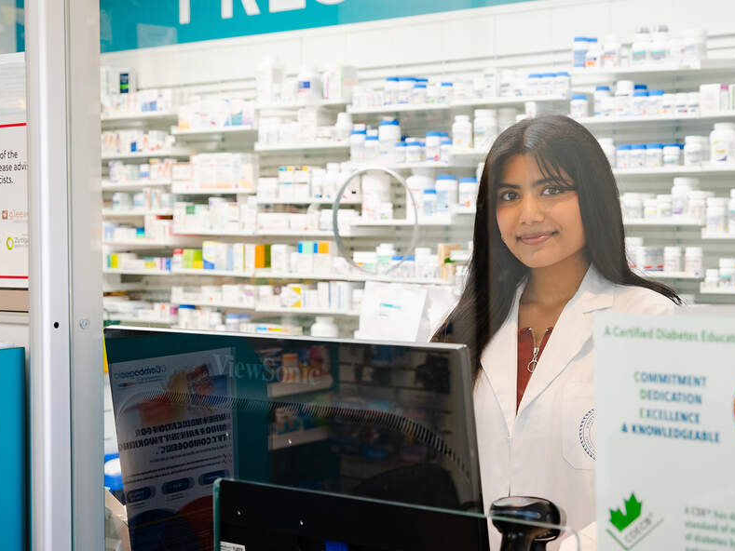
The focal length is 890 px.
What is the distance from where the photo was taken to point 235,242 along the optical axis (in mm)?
3223

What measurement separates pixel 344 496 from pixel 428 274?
0.59 meters

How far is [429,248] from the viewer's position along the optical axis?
1673mm

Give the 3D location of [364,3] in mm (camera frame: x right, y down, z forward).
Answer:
(-5, -515, 1691)

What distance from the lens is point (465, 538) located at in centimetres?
98

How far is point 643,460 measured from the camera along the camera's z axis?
95 cm

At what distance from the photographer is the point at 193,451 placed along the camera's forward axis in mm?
1227

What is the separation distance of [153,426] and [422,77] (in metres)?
1.21

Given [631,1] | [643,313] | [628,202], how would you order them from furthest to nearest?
1. [631,1]
2. [628,202]
3. [643,313]

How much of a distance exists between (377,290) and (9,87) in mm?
764

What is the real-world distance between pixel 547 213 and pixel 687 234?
248 mm

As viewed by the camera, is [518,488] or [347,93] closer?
[518,488]

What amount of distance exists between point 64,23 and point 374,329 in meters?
0.75

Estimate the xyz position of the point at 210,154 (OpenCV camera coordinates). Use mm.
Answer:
(-759, -582, 4319)

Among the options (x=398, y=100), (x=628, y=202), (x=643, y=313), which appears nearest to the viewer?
(x=643, y=313)

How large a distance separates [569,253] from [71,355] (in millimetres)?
871

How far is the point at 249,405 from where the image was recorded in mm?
1164

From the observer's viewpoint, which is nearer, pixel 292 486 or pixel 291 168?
pixel 292 486

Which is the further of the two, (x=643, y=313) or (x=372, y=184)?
(x=372, y=184)

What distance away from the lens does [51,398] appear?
153 centimetres

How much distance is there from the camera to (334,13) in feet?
5.82

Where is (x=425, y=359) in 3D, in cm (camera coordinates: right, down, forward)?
(7, 10, 104)

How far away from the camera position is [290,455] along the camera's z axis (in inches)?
44.8
